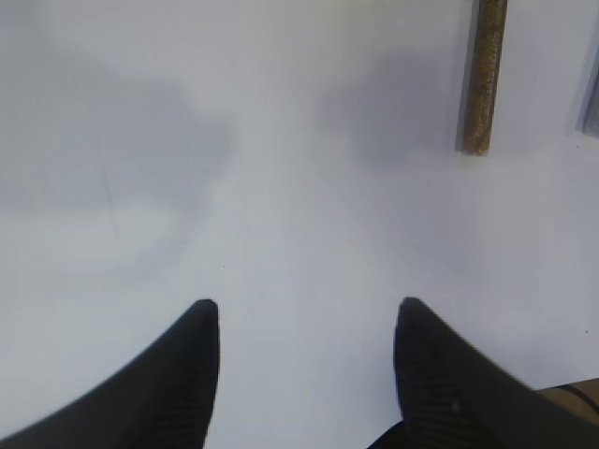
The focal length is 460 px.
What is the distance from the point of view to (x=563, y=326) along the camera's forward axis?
30.0 centimetres

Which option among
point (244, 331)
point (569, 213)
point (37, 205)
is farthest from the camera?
point (569, 213)

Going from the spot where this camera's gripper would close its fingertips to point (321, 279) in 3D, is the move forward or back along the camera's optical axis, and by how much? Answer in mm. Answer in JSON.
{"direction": "forward", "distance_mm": 148}

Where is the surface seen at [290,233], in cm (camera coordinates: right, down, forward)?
(-0.5, 1.4, 26.3)

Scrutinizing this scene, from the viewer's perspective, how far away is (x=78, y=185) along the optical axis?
24.2 centimetres

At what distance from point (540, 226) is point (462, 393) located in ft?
0.80

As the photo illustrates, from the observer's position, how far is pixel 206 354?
4.10 inches

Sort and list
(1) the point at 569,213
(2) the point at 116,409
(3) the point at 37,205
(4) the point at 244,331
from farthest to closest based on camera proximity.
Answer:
1. (1) the point at 569,213
2. (4) the point at 244,331
3. (3) the point at 37,205
4. (2) the point at 116,409

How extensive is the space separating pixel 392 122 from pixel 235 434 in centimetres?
20.3

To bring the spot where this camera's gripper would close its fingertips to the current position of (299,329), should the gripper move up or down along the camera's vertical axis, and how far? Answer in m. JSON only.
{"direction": "down", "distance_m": 0.039}

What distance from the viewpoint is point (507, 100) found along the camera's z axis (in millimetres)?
275

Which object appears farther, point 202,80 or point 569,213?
point 569,213

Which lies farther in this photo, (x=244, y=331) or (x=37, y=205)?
(x=244, y=331)

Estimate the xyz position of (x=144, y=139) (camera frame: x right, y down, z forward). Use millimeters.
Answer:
(-82, -37, 244)

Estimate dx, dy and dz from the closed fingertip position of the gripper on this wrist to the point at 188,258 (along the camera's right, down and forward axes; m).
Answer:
(-0.064, -0.004, 0.135)

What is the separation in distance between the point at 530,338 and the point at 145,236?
9.63 inches

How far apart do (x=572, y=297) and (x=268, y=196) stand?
0.679 ft

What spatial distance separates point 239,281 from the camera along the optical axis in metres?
0.26

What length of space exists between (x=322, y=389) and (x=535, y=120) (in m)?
0.21

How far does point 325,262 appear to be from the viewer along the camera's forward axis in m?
0.27

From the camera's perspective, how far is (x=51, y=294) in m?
0.25

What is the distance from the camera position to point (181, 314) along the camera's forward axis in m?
0.26

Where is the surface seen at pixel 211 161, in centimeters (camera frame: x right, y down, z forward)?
(-4.8, -2.6, 25.1)

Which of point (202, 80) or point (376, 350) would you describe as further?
point (376, 350)

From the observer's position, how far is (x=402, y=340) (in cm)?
11.1

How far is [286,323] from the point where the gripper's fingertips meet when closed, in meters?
0.15

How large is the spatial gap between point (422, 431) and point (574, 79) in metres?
0.26
